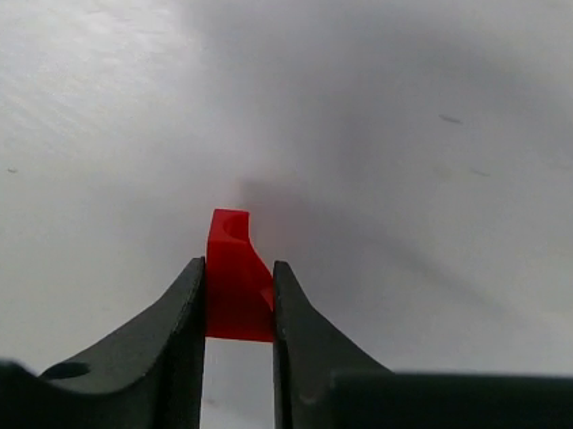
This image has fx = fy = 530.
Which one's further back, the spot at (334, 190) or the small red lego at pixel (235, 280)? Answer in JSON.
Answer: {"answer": "spot at (334, 190)"}
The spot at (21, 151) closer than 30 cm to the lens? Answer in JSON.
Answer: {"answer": true}
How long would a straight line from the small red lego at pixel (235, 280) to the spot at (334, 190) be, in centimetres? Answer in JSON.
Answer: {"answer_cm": 4.2}
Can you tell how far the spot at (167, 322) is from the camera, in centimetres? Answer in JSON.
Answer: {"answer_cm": 9.7}
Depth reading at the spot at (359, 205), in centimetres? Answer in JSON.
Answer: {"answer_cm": 15.5}
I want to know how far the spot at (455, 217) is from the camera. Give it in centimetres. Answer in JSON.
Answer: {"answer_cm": 15.7}
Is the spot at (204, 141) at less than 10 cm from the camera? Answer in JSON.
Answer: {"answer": false}
